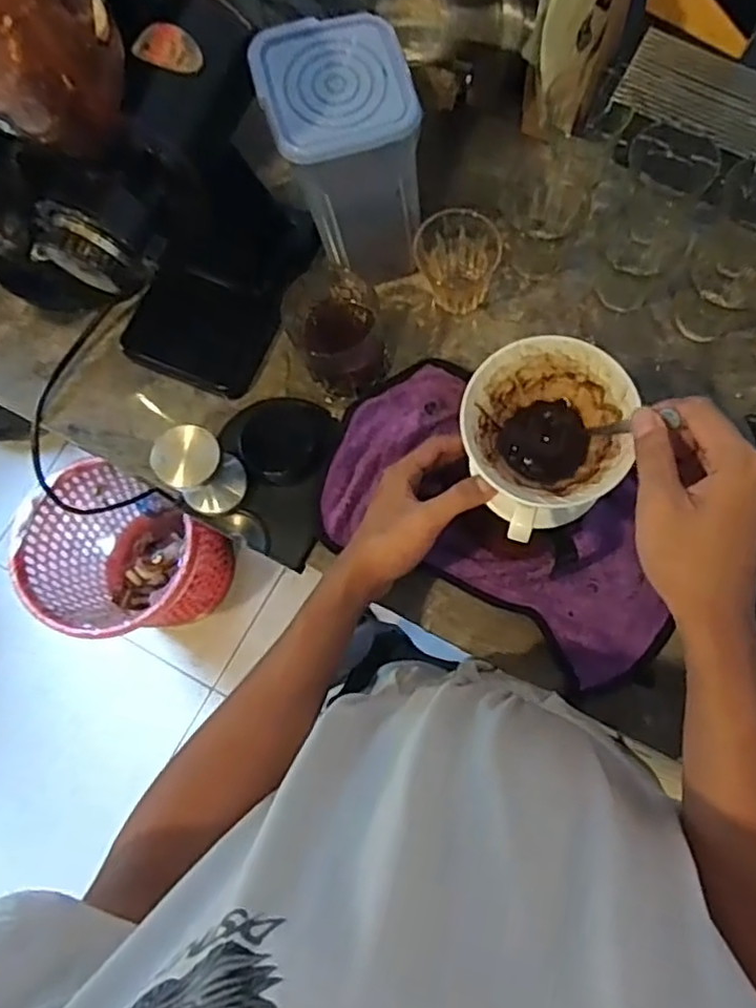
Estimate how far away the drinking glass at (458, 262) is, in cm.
62.6
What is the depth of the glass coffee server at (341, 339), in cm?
59.5
